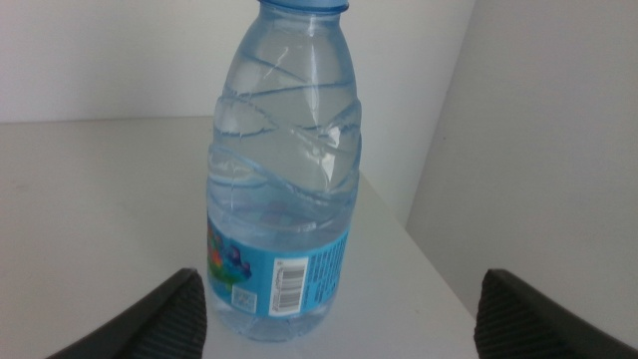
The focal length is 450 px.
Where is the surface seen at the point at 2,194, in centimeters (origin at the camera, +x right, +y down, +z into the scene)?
(-19.2, 1.0, 27.4)

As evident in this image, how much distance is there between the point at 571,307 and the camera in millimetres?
353

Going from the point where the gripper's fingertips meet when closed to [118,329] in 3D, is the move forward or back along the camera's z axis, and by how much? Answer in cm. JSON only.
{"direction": "back", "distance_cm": 3.5}

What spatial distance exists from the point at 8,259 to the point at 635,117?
1.276 ft

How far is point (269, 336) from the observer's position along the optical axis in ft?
0.698

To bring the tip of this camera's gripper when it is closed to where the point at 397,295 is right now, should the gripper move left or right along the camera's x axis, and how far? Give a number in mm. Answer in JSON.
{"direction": "right", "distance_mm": 38}

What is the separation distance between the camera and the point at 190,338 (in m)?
0.106

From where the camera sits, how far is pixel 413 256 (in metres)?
0.291

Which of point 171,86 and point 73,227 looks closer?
point 73,227

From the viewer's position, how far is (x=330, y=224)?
0.187 meters

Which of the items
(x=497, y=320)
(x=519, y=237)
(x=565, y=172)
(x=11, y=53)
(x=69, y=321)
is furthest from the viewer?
(x=519, y=237)

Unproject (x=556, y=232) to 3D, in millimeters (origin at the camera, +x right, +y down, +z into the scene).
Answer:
(191, 43, 364)

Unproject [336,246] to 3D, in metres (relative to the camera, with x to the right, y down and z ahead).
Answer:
(0.008, 0.029, 0.196)

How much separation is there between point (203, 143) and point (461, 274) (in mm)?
295

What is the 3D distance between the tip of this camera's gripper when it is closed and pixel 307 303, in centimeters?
8.7

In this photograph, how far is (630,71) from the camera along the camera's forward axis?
30.5cm

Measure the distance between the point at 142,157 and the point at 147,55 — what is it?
3.17 inches

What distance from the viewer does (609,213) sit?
32.5cm

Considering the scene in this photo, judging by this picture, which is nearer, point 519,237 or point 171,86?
point 171,86

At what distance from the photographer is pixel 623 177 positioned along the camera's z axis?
313mm

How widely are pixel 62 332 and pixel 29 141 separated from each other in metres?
0.182

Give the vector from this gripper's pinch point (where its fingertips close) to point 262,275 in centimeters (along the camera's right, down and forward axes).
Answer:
(-3.0, 0.9, 7.0)

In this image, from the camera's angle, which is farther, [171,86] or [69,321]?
[171,86]

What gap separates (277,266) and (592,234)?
26.7 cm

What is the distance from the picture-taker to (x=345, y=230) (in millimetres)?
199

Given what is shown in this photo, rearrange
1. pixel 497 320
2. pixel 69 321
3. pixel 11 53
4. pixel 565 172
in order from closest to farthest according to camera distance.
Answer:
pixel 497 320
pixel 69 321
pixel 11 53
pixel 565 172

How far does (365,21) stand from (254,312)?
285 millimetres
